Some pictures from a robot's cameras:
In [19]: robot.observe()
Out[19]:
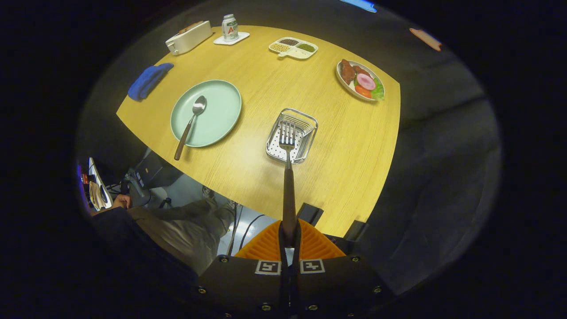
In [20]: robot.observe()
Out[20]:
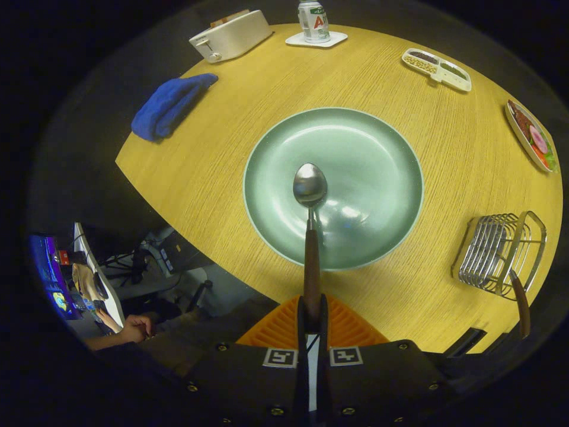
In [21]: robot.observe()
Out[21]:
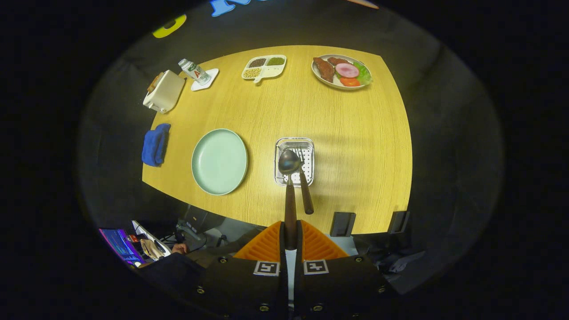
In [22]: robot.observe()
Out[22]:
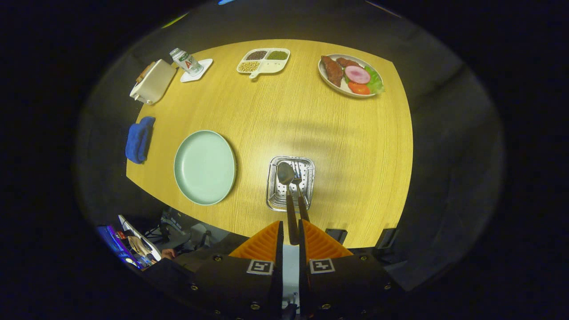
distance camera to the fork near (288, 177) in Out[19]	174 millimetres
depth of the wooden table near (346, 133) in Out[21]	354 millimetres
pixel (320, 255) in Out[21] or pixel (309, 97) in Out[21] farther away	Pixel (309, 97) in Out[21]
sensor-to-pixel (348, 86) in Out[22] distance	317 millimetres
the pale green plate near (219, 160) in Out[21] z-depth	402 millimetres
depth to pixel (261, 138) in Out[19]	339 millimetres
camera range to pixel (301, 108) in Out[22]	340 millimetres
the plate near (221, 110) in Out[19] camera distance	324 millimetres
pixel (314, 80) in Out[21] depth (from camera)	387 millimetres
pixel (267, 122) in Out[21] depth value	396 millimetres
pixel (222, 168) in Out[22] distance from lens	337 millimetres
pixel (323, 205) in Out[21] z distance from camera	342 millimetres
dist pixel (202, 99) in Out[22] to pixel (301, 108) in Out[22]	324 millimetres
